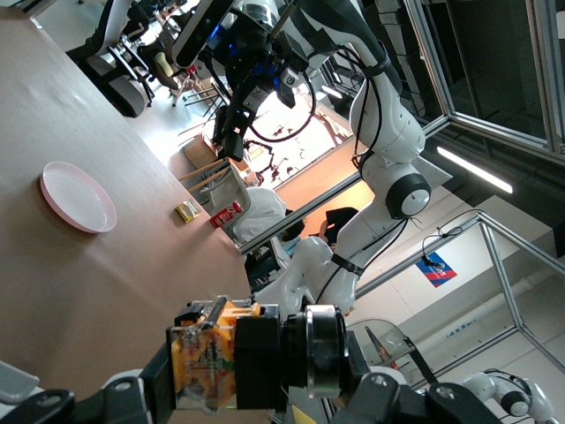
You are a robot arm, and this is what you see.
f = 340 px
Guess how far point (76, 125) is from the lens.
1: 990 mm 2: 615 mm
1
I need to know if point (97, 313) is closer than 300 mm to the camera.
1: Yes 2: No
2
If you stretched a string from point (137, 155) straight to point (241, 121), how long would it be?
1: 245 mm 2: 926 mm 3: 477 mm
2
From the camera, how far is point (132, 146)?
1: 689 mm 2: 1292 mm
2
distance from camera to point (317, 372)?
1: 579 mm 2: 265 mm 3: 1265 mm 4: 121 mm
4
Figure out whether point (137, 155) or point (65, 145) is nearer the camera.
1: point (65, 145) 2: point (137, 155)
1
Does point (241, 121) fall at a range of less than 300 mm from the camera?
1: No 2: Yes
1
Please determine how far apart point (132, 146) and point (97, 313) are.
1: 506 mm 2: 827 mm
2
